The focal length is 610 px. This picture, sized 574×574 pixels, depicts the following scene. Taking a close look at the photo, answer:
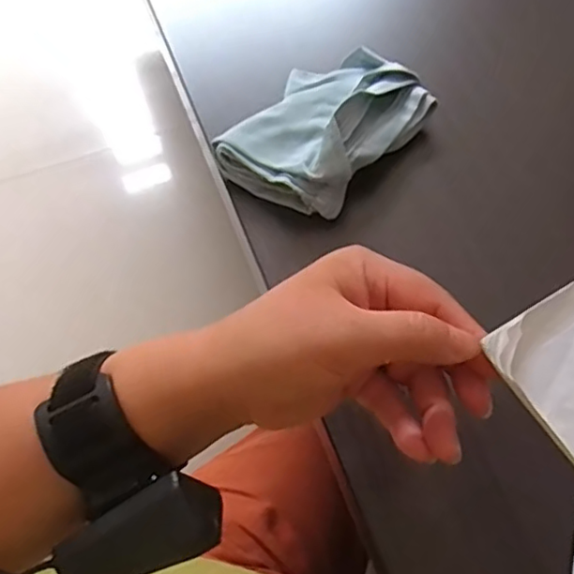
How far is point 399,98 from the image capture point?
407 mm

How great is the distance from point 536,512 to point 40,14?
2120mm

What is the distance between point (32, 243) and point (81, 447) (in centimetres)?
119.3

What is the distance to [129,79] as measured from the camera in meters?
2.319

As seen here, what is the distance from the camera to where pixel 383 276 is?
25.9cm

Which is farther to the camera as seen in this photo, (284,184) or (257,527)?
(257,527)

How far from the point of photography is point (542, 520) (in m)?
0.307

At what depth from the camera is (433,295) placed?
0.850 ft

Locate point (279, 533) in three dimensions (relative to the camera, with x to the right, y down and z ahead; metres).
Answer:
(-0.006, 0.210, 0.503)

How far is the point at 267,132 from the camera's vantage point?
0.392m

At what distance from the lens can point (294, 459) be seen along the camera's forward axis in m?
0.539

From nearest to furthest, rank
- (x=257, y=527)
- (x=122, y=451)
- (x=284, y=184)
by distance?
1. (x=122, y=451)
2. (x=284, y=184)
3. (x=257, y=527)

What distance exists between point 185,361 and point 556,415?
152 mm

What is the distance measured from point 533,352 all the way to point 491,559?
5.20 inches

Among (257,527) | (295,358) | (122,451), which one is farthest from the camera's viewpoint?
(257,527)

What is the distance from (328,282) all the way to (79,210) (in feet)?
3.992

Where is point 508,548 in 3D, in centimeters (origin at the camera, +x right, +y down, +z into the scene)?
(11.8, 13.9, 30.8)

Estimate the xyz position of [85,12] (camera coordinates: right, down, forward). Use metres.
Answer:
(-0.649, -0.884, 2.110)

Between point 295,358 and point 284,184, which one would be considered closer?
point 295,358

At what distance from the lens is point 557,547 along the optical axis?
0.985ft

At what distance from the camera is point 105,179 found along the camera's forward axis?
1.375 metres
